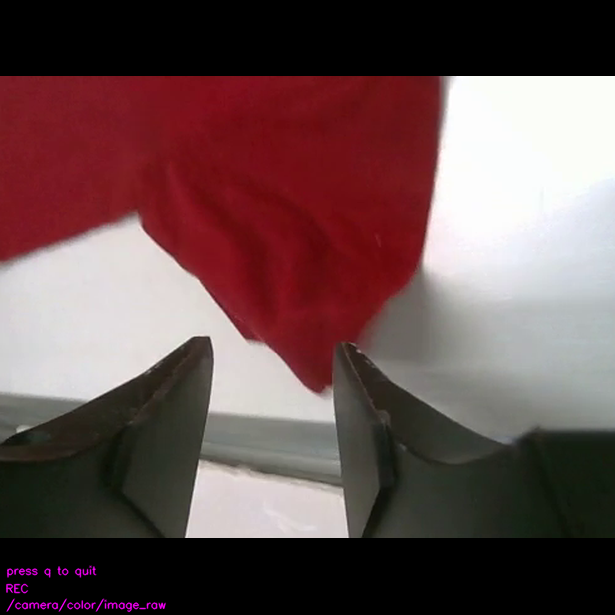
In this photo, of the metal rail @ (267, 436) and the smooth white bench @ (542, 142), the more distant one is the metal rail.
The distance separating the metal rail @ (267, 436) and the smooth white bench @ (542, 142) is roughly 20.3 cm.
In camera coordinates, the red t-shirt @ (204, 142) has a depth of 26.3 cm.
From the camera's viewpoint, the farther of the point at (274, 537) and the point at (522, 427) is the point at (274, 537).
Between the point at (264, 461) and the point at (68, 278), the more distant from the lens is the point at (68, 278).
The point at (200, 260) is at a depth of 27.2 cm.
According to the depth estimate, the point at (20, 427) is 44.9 cm from the camera.
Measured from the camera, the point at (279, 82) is 23.1 cm away.
